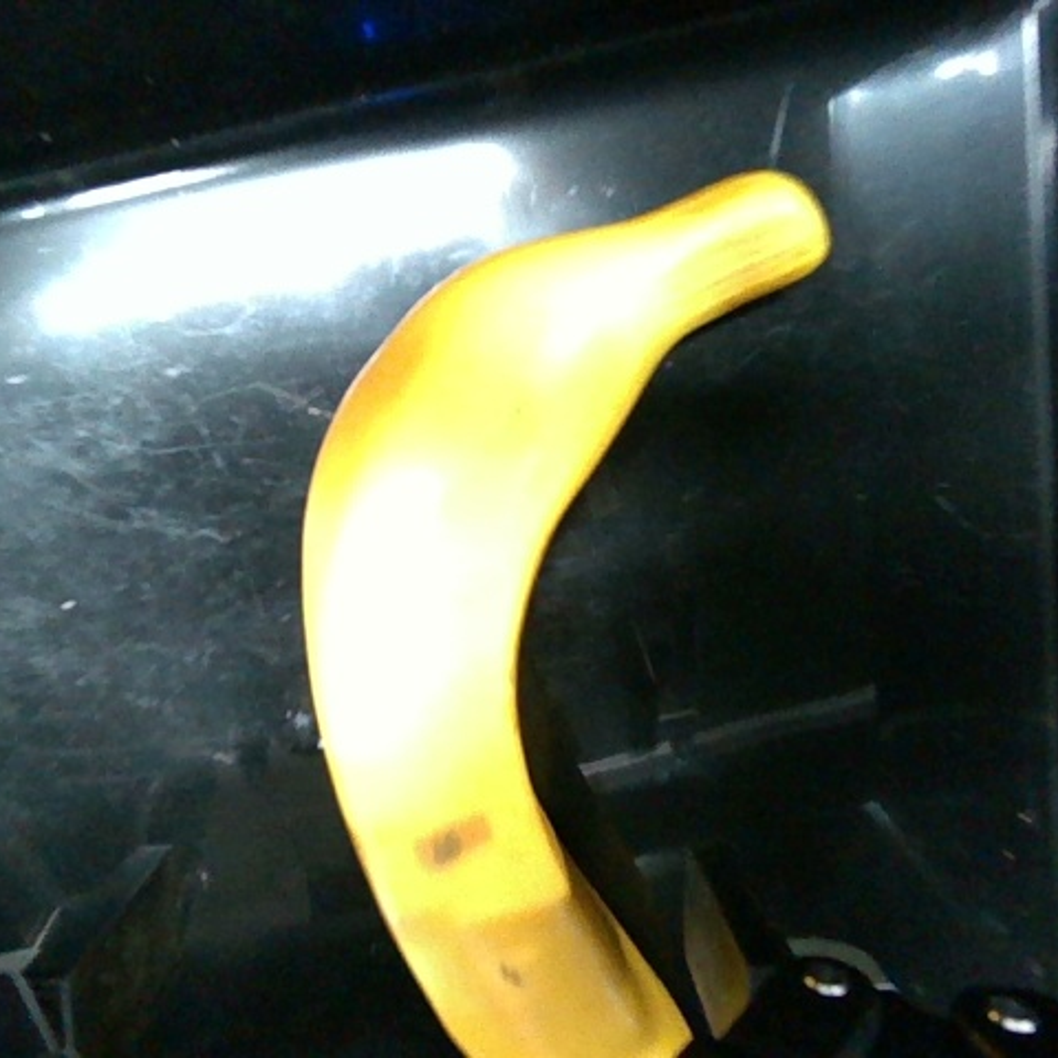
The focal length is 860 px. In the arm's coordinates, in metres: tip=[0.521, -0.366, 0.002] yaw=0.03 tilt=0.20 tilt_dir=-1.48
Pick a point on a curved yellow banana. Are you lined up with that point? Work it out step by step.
Curved yellow banana: at (441, 662)
Going straight down, the gripper lands at: (438, 861)
Gap right in the picture: about 0.004 m
Gap up in the picture: about 0.053 m
Picture right, in the arm's axes = (cos(yaw), sin(yaw)) = (cos(0.03), sin(0.03)) = (1.000, 0.030)
Picture up, in the arm's axes = (-sin(yaw), cos(yaw)) = (-0.030, 1.000)
Move = gap right * picture right + gap up * picture up = 0.004 * (1.000, 0.030) + 0.053 * (-0.030, 1.000) = (0.002, 0.053) m
Goal = tip + move = (0.521, -0.366) + (0.002, 0.053) = (0.523, -0.313) m
Length of the move = sqrt(0.002^2 + 0.053^2) = 0.053 m
Lined up (within 0.02 m)? 0.053 >= 0.02, so no
